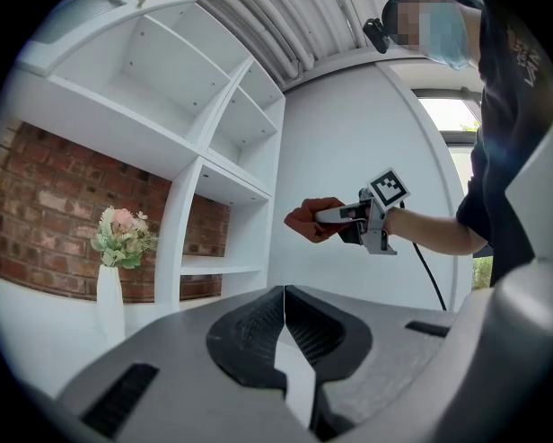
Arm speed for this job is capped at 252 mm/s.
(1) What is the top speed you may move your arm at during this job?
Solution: 252 mm/s
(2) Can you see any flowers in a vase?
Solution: Yes, in a white vase
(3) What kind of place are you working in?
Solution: A room with white shelving
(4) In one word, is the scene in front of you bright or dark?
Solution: Bright
(5) How far into the scene is the point at <267, 123>, counting from the camera (mm)? Digits only.
Solution: 511
(6) Which is the closer of the two, the point near <307, 219> or the point at <349, 252>?
Solution: point near <307, 219>
